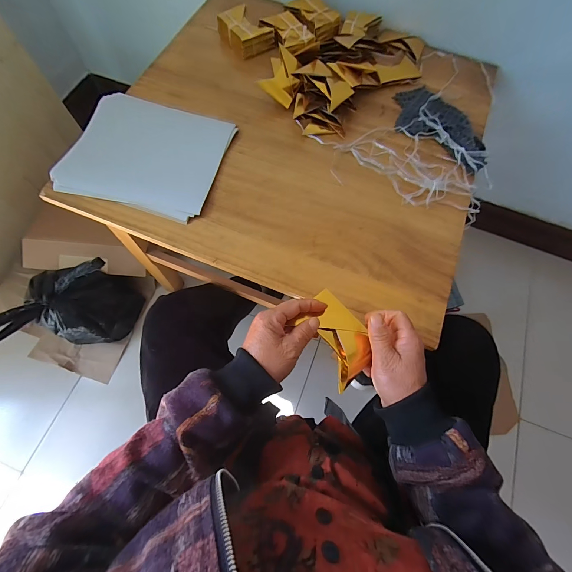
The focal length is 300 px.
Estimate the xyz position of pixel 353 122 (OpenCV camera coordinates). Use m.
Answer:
(0.127, -0.306, 0.569)

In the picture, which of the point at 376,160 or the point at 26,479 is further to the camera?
the point at 26,479

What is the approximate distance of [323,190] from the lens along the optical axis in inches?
20.04

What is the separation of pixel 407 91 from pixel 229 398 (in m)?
0.659

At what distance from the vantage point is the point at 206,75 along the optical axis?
604mm

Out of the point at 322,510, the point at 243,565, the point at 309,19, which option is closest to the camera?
the point at 243,565

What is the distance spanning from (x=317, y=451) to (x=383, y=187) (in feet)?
1.385

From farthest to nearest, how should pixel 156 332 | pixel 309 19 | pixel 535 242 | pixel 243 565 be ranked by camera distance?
pixel 535 242 > pixel 309 19 > pixel 156 332 > pixel 243 565

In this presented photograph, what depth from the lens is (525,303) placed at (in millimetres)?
939

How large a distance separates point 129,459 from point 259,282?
0.270 m

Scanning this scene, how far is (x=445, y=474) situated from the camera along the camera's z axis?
0.260 metres

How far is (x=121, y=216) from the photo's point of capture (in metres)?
0.474

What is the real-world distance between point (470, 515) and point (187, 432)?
259 millimetres

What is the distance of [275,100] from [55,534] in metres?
0.653

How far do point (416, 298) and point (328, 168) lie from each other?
0.265 meters

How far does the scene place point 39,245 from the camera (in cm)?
79.7

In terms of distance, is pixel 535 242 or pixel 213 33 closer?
pixel 213 33

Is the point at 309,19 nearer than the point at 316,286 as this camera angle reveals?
No

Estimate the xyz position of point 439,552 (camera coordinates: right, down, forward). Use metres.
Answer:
(0.104, 0.182, 0.197)

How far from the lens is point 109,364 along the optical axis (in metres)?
0.805

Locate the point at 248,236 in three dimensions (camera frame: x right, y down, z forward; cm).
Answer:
(-6.0, -7.8, 47.0)

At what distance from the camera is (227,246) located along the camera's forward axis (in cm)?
46.1

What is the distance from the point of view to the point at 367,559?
19.4cm
